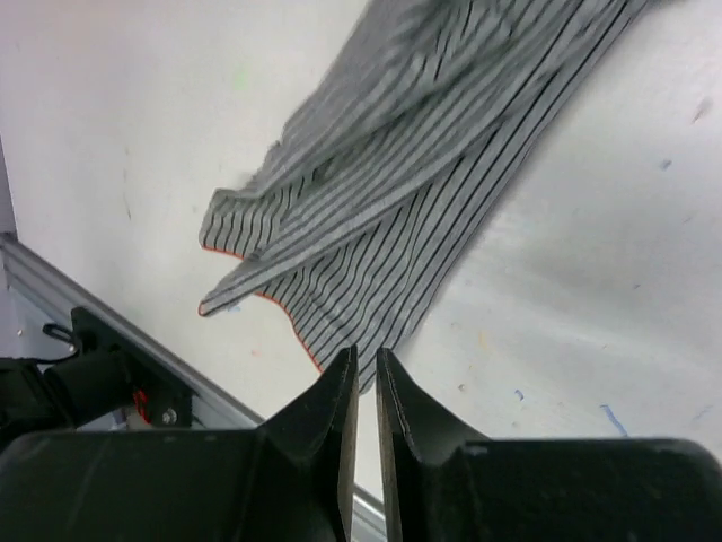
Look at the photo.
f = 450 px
[request] For the grey striped underwear seen at x=429, y=192 and the surface at x=182, y=418, whose distance to the camera is larger?
[reply] The surface at x=182, y=418.
[request] For the surface at x=612, y=357 and the surface at x=322, y=321, whose distance to the camera is larger?
[reply] The surface at x=322, y=321.
[request] For the surface at x=56, y=335 and the surface at x=339, y=128, whose distance to the camera is larger?
[reply] The surface at x=56, y=335.
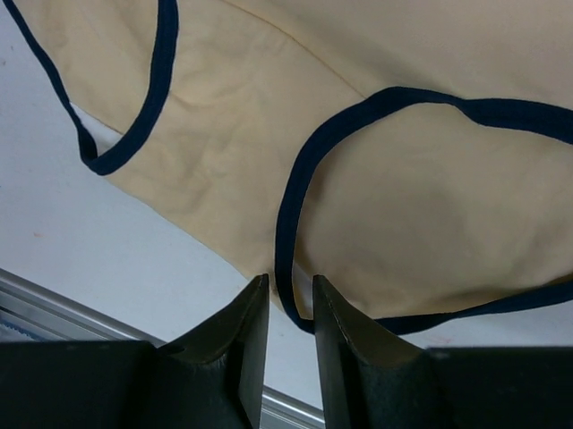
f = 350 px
[request] For the surface at x=550, y=20 and the beige underwear seen at x=260, y=116, whose distance to the camera is larger?
[reply] The beige underwear seen at x=260, y=116.
[request] For the surface at x=82, y=239 and the surface at x=260, y=105, whose distance to the camera is larger?
[reply] The surface at x=82, y=239.
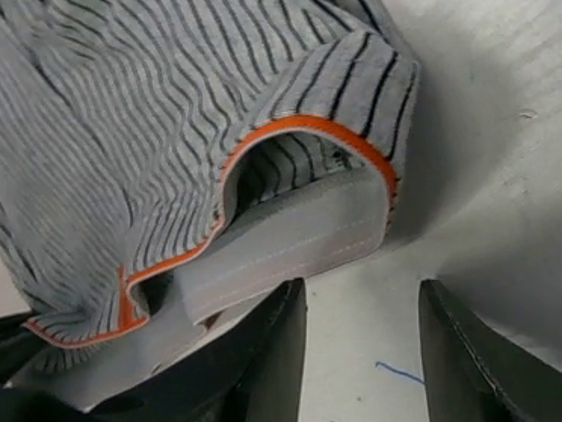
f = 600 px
[request] For the surface at x=92, y=161 and the folded waistband seen at x=296, y=232, whose distance to the camera is larger?
[reply] The surface at x=92, y=161.
[request] For the surface at x=38, y=34 and the surface at x=358, y=286, whose distance to the camera is larger?
[reply] The surface at x=38, y=34.
